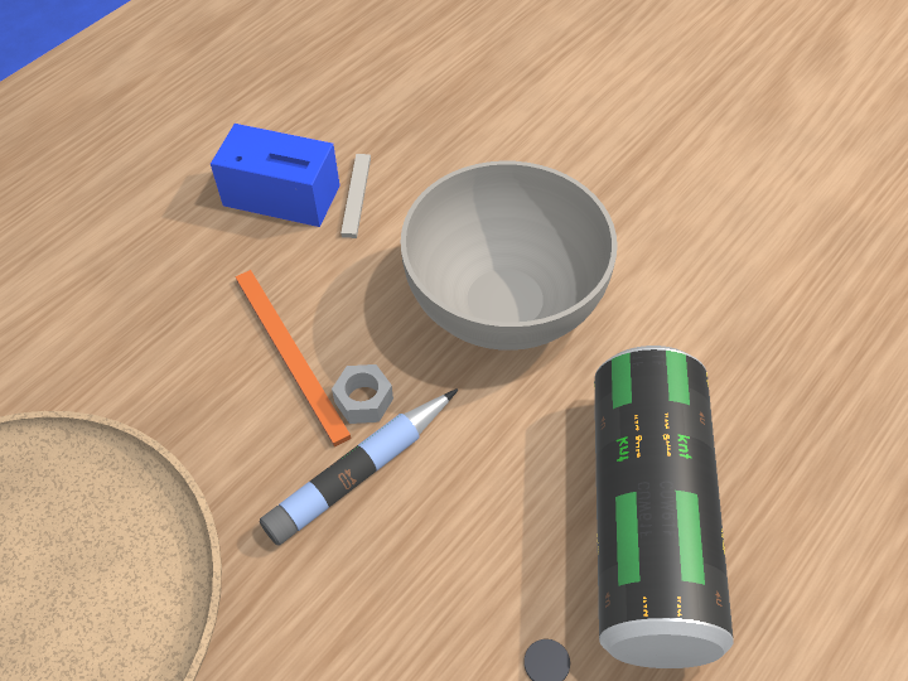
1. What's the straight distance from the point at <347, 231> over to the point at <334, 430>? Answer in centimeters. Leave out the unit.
12.9
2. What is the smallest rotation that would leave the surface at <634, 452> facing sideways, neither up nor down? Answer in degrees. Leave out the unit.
61
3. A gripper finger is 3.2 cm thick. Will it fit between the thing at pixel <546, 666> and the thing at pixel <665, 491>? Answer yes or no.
No
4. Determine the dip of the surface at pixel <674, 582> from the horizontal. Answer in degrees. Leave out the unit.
1
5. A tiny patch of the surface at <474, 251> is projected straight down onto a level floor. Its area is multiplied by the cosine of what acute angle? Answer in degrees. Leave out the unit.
38
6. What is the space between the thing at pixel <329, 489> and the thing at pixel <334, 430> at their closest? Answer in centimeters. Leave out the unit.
1.0
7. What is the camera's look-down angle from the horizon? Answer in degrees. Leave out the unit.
56
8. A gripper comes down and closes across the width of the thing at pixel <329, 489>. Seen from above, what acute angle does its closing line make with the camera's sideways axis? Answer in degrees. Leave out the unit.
49
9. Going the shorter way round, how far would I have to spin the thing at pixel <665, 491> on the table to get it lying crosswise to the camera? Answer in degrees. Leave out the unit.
86
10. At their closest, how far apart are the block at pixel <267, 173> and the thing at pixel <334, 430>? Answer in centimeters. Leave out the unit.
4.3
